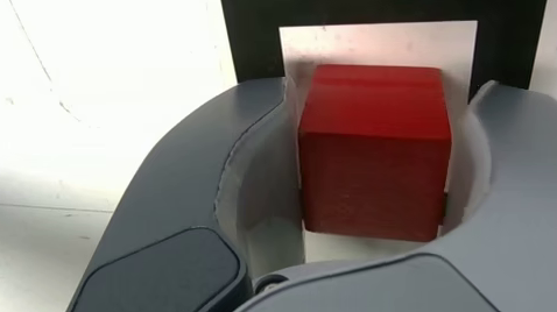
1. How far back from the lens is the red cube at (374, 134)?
4.6in
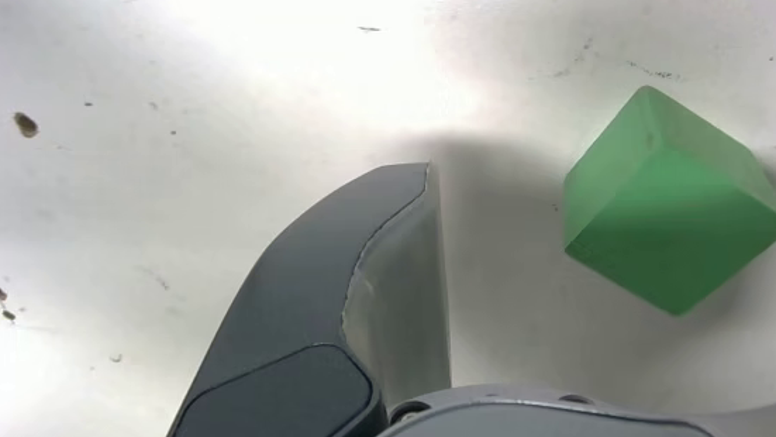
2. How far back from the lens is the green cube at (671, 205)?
5.3in
